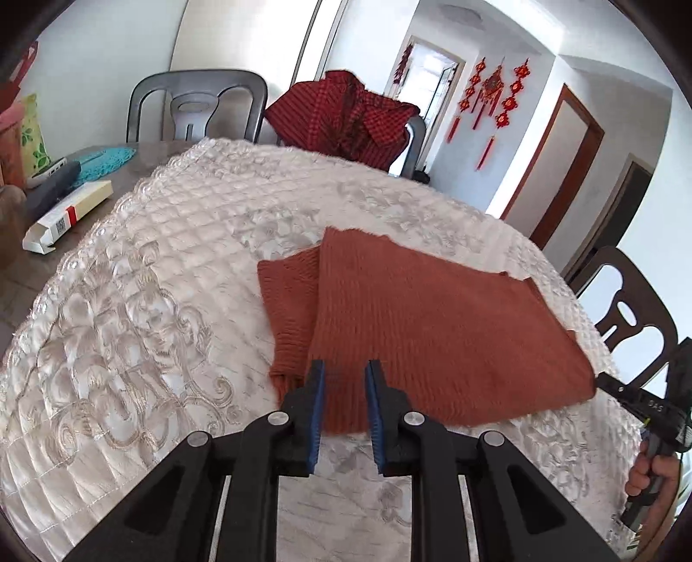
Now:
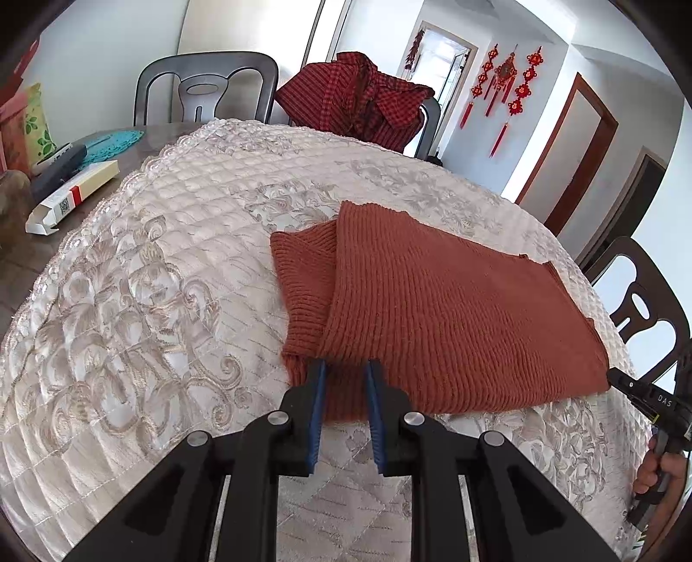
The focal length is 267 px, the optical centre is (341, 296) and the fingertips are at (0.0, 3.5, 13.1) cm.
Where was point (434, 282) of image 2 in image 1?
[413, 303]
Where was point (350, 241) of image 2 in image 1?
[332, 267]
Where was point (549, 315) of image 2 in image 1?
[526, 331]
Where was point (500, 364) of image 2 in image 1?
[475, 380]
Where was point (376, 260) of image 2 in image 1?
[357, 284]
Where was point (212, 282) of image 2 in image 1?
[204, 308]
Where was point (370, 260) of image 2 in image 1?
[351, 285]
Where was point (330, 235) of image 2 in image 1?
[313, 262]
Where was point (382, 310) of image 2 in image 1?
[362, 332]
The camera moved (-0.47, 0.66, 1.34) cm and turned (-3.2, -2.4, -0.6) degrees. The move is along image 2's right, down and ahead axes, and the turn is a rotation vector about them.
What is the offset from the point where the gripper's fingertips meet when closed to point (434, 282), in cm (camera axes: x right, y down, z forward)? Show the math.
In image 1: (413, 303)
Lens distortion: too large to triangulate
Depth: about 17.3 cm
Right of the camera: about 6.3 cm
Down from the camera: about -1.0 cm
From the fingertips = (right, down, depth) - fingertips = (6.3, -1.0, 17.3) - (0.0, 3.5, 13.1) = (6.3, -4.5, 4.2) cm
Between the fingers? no
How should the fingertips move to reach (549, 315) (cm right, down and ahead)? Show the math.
In image 1: (526, 331)
Lens distortion: too large to triangulate
Depth: about 19.8 cm
Right of the camera: about 20.1 cm
Down from the camera: about 1.8 cm
From the fingertips = (right, down, depth) - fingertips = (20.1, 1.8, 19.8) - (0.0, 3.5, 13.1) = (20.1, -1.7, 6.7) cm
Between the fingers? no
